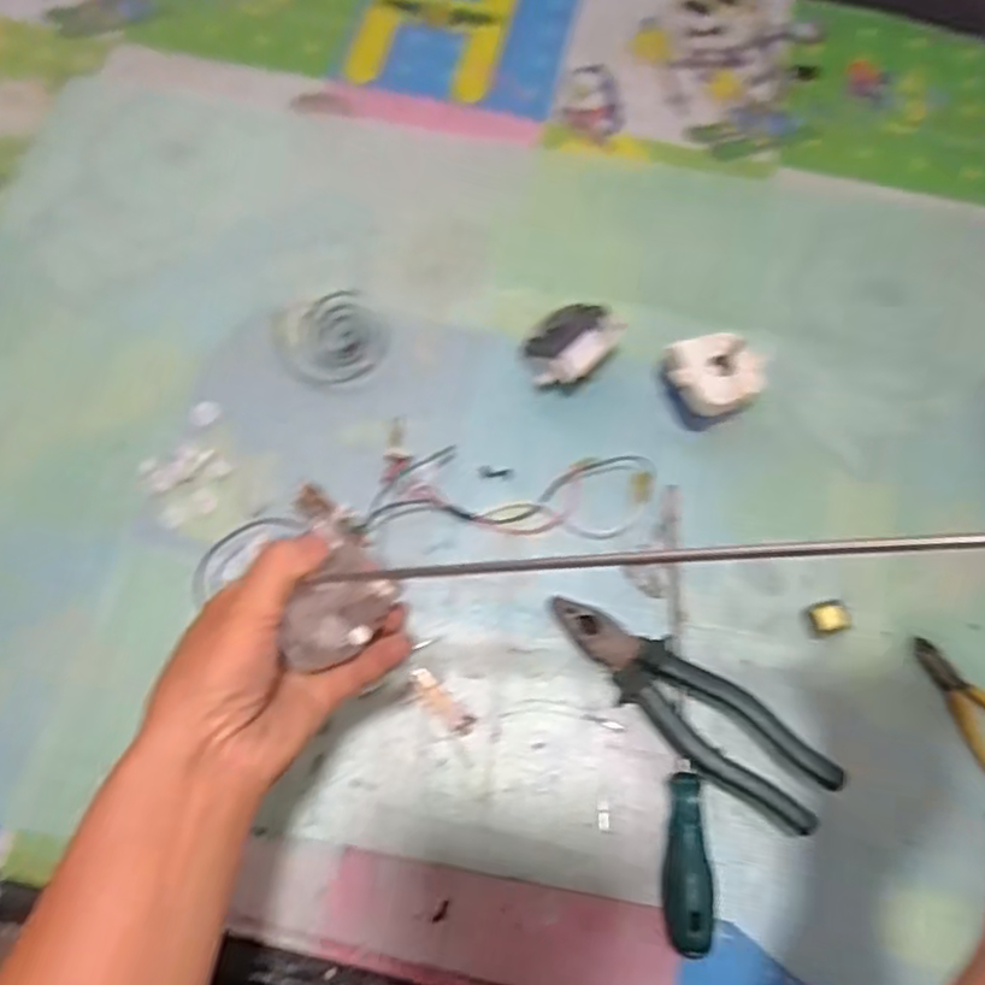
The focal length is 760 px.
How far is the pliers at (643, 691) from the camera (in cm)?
47.4
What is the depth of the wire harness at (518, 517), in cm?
53.7
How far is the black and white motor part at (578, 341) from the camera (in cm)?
56.4
